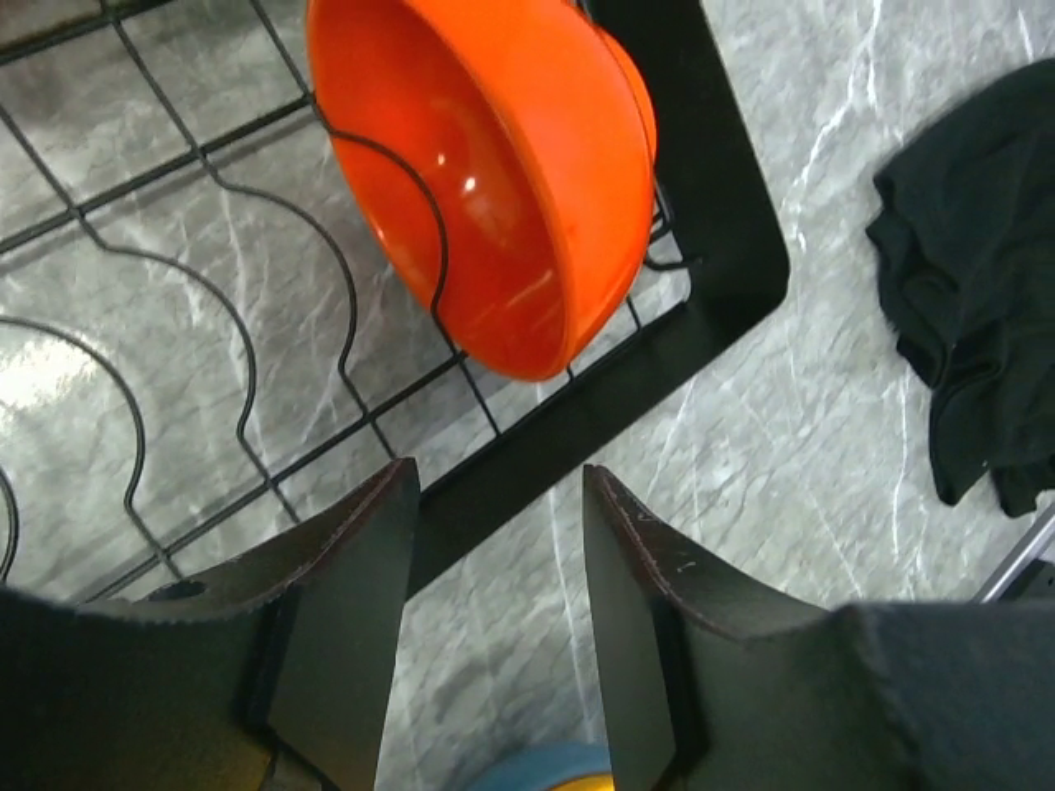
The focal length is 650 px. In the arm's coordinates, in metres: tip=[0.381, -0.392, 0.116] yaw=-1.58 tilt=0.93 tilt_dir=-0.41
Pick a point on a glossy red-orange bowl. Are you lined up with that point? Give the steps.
Glossy red-orange bowl: at (518, 111)
Where the gripper would land, going straight down: (389, 434)
Offset right in the picture ~ -0.008 m (as if seen from straight overhead; perspective puts the point's pixel right of the landing spot)
Offset up in the picture ~ 0.073 m
Picture right, in the arm's axes = (cos(yaw), sin(yaw)) = (cos(-1.58), sin(-1.58)) = (-0.009, -1.000)
Picture up, in the arm's axes = (-sin(yaw), cos(yaw)) = (1.000, -0.009)
Move = offset right * picture right + offset up * picture up = -0.008 * (-0.009, -1.000) + 0.073 * (1.000, -0.009) = (0.073, 0.007) m
Target = tip + move = (0.381, -0.392) + (0.073, 0.007) = (0.454, -0.385) m
Length of the move = sqrt(0.073**2 + 0.007**2) = 0.073 m
Lined up (within 0.02 m)? 0.073 >= 0.02, so no
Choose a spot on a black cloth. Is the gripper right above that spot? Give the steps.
Black cloth: at (961, 234)
Where the gripper would land, going straight down: (389, 434)
Offset right in the picture ~ 0.290 m
Offset up in the picture ~ 0.095 m
Picture right, in the arm's axes = (cos(yaw), sin(yaw)) = (cos(-1.58), sin(-1.58)) = (-0.009, -1.000)
Picture up, in the arm's axes = (-sin(yaw), cos(yaw)) = (1.000, -0.009)
Move = offset right * picture right + offset up * picture up = 0.290 * (-0.009, -1.000) + 0.095 * (1.000, -0.009) = (0.092, -0.291) m
Target = tip + move = (0.381, -0.392) + (0.092, -0.291) = (0.473, -0.683) m
Length of the move = sqrt(0.092**2 + (-0.291)**2) = 0.305 m
Lined up (within 0.02 m)? 0.305 >= 0.02, so no
